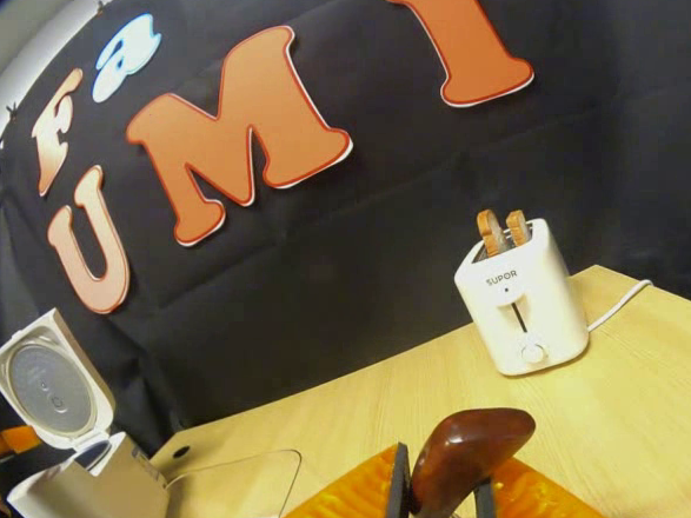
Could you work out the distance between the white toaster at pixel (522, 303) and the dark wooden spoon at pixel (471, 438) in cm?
Around 32.8 centimeters.
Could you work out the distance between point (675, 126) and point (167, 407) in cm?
Around 124.4 centimeters.
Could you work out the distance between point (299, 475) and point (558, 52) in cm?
Around 80.9 centimeters.
